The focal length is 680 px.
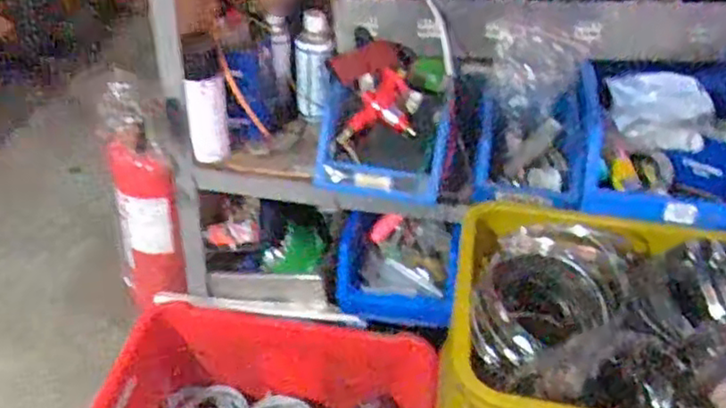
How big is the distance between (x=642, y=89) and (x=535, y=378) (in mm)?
547

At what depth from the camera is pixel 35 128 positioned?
1956mm

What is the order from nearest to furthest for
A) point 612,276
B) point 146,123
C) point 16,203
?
point 612,276 < point 146,123 < point 16,203

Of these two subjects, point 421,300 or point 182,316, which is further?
point 182,316

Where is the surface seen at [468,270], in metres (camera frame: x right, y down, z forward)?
(0.146, 0.092, 0.938)

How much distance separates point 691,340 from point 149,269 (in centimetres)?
99.1

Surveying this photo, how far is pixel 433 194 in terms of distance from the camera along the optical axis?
1.08m

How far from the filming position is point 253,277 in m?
1.37

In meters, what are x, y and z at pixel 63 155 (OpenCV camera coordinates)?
(-0.872, -0.142, 1.984)

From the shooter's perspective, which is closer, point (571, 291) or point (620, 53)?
point (571, 291)

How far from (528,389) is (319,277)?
1.911 feet

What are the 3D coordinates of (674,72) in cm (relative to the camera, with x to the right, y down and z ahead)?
(51.8, -21.9, 113.2)

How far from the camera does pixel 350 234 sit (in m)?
1.27

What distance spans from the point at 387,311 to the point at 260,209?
0.31 meters

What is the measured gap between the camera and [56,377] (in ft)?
5.92

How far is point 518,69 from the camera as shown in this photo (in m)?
1.15

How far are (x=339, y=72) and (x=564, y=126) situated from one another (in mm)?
397

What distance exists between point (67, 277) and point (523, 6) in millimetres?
1416

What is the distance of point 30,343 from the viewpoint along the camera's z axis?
1801mm

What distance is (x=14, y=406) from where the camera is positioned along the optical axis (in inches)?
68.36

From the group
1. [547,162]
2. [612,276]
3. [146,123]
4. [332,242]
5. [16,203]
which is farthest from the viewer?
[16,203]

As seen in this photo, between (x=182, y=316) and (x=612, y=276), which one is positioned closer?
(x=612, y=276)

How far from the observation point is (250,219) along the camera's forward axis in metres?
1.33
